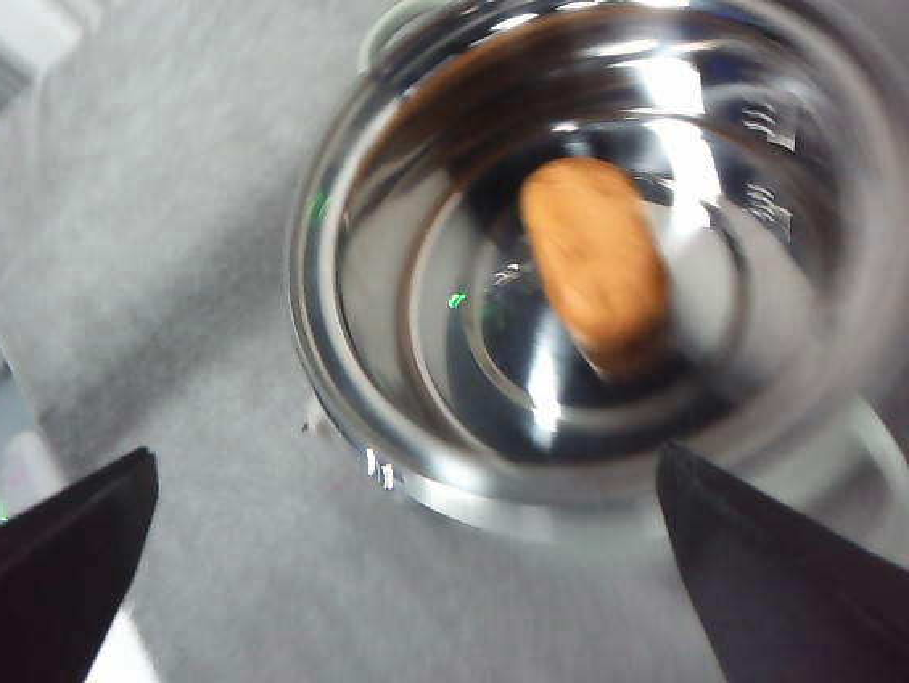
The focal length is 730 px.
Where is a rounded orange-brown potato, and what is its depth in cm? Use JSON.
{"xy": [599, 263], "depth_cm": 29.5}
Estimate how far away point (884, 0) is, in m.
0.396
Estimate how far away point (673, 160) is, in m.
0.335
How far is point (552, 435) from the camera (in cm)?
34.0
